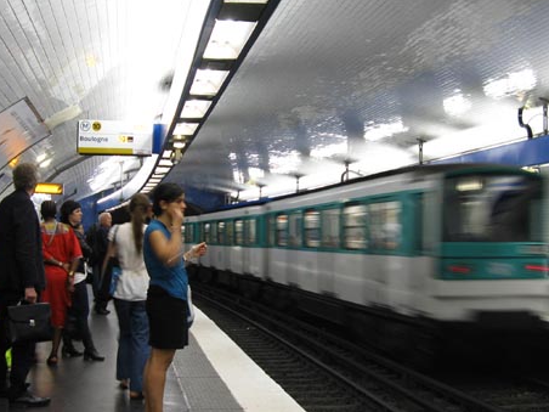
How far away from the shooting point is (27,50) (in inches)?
359

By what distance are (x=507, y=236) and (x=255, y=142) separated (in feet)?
44.7

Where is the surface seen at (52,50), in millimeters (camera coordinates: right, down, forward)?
(-2990, -2098, 9669)

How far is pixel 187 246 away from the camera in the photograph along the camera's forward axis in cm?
2788

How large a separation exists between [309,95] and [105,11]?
629 cm

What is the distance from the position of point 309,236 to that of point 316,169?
14.4 meters

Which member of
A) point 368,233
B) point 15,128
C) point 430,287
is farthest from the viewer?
point 15,128

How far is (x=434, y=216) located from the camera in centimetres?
811

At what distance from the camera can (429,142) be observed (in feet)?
64.5

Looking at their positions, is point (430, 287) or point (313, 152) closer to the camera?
point (430, 287)

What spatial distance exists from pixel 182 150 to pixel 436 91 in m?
11.1

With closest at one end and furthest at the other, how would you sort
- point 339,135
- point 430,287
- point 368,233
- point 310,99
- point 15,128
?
point 430,287 → point 368,233 → point 15,128 → point 310,99 → point 339,135

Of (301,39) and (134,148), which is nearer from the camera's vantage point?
(301,39)

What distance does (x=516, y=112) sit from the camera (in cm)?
1522

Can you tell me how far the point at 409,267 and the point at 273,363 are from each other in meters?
2.61

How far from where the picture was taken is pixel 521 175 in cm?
860

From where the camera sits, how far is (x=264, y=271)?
54.1ft

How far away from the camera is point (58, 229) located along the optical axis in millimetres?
6527

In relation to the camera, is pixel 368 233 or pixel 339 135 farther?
pixel 339 135

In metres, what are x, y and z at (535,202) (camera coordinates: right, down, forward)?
(3.14, -0.04, 8.63)

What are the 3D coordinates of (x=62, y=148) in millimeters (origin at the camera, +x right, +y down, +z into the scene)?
(-5186, -1398, 17540)

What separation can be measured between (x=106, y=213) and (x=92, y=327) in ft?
5.00

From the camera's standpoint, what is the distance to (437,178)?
8.17m
